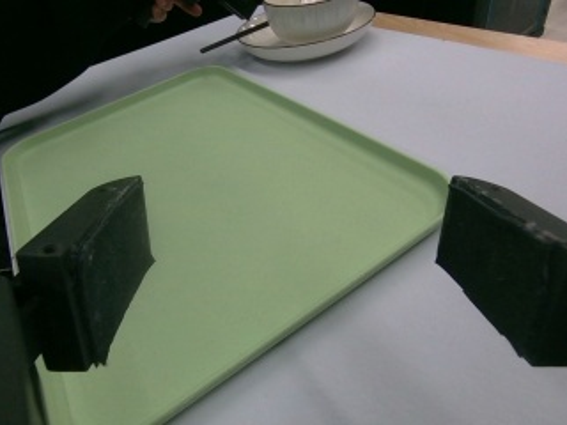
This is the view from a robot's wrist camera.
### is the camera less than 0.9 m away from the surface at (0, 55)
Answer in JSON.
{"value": true}

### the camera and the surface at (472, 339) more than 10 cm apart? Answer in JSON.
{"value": true}

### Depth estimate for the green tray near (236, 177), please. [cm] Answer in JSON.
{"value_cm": 31.1}

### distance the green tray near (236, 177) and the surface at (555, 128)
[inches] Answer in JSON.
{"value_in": 9.7}

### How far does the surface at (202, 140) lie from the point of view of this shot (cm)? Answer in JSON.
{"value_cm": 36.4}

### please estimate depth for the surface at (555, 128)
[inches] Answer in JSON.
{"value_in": 11.6}

